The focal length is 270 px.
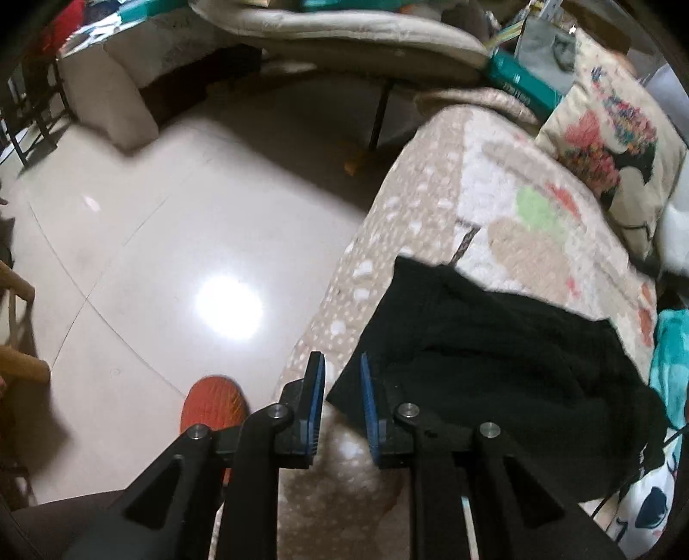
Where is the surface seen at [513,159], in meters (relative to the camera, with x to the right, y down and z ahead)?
(0.229, -0.176, 0.272)

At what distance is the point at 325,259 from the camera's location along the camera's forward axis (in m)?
0.562

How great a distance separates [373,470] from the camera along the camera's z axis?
0.131 m

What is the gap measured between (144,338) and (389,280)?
0.493 meters

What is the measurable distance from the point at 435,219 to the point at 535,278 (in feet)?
0.364

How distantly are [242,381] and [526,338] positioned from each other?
446 millimetres

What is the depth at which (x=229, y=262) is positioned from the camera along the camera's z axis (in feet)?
1.683

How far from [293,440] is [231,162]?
72.7 cm

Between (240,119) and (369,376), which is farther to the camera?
(240,119)

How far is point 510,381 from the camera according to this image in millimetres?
125

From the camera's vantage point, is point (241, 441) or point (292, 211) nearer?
point (241, 441)

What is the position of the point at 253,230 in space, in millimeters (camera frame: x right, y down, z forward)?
(-198, -131, 551)

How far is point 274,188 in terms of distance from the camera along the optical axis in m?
0.606

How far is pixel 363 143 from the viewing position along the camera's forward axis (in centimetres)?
73.6

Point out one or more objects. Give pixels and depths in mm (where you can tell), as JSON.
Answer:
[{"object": "patterned blanket", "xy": [495, 206], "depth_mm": 225}, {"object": "glossy tiled floor", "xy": [172, 241], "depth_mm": 499}, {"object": "teal cloth", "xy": [671, 353]}, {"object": "printed pillow", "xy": [611, 142]}, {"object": "orange shoe", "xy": [213, 405], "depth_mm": 346}, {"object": "black pants", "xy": [495, 344], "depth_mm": 133}]

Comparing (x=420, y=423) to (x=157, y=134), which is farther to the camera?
(x=157, y=134)

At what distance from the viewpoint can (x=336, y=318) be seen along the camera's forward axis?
0.653ft

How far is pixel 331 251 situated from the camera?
57.2cm
